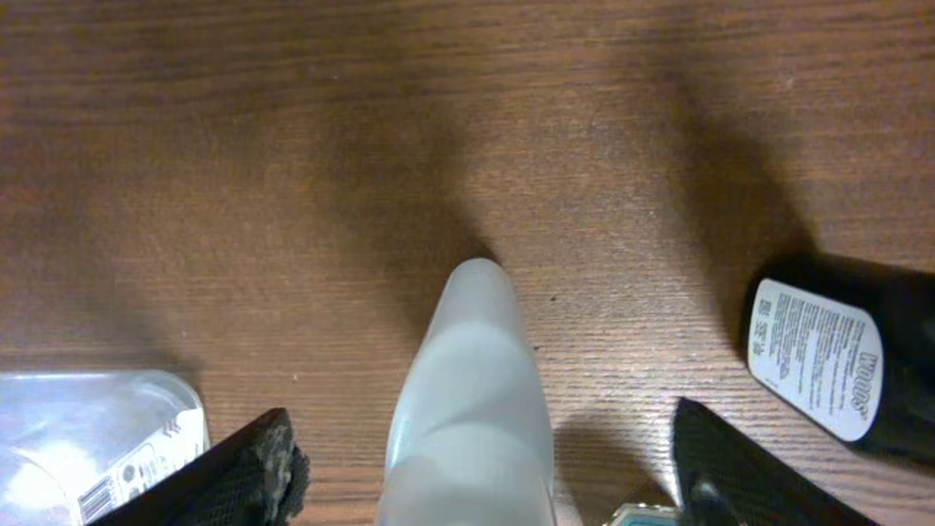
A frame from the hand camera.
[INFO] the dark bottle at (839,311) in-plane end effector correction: 10.2 centimeters to the right, 0.6 centimeters up
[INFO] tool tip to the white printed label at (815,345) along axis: 4.1 centimeters
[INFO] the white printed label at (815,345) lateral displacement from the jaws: 10.1 centimeters to the right
